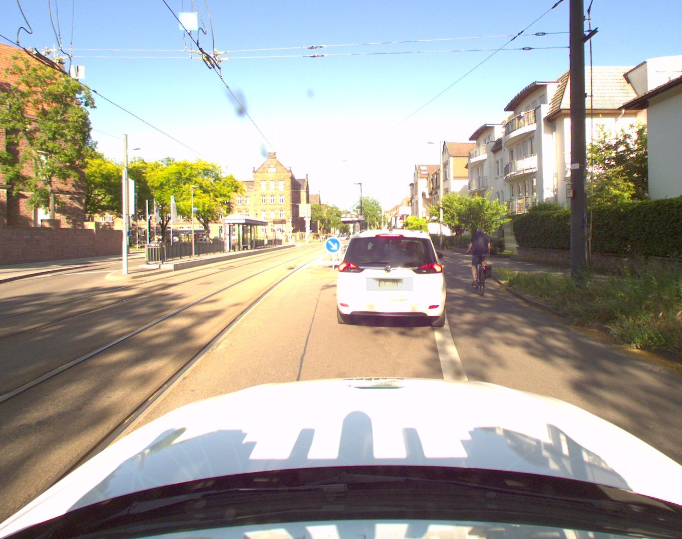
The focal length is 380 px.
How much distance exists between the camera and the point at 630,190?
1571cm

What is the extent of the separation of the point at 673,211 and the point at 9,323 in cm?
1489

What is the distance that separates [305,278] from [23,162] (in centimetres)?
3242

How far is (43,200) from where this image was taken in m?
33.9

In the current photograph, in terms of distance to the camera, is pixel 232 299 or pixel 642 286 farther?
pixel 232 299

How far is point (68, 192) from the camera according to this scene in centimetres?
3876

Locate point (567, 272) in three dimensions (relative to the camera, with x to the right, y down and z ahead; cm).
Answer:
(472, 5, 764)

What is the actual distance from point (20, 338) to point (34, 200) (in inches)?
1305

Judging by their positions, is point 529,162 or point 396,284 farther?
point 529,162

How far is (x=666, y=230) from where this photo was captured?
9.23m

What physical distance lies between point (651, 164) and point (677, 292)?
14552mm

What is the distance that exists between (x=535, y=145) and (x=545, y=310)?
20.8 m

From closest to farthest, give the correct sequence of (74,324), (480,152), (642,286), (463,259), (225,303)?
1. (642,286)
2. (74,324)
3. (225,303)
4. (463,259)
5. (480,152)

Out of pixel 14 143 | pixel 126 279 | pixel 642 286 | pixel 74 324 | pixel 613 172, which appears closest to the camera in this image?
pixel 642 286

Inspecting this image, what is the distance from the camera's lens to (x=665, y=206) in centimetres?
925

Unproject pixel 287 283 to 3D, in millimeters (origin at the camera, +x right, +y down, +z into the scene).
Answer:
(-1635, 411, 12515)

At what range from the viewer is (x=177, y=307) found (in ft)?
29.1

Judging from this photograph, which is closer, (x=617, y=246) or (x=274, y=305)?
(x=274, y=305)

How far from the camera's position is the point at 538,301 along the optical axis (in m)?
8.18

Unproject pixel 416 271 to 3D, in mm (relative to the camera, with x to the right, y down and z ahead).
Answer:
(1187, 16, 5872)

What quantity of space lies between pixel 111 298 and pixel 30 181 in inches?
1157

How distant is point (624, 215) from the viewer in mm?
10744

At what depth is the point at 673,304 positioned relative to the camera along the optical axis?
4.90 m
